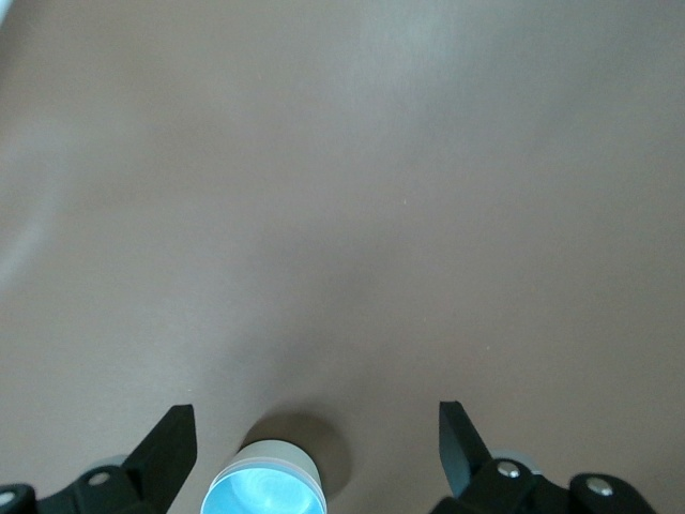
Find the depth of the spot located at <268, 457>. Report lengths in cm.
37.4
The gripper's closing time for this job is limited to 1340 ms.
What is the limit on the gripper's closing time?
The closing time is limited to 1340 ms.
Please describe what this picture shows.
Two black gripper fingers reach in from the bottom corners, with a round, whitish cup-like object with a light-blue interior between them, against a plain greyish-beige surface.
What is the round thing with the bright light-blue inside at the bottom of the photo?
It looks like a small cup or bowl with a whitish outside.
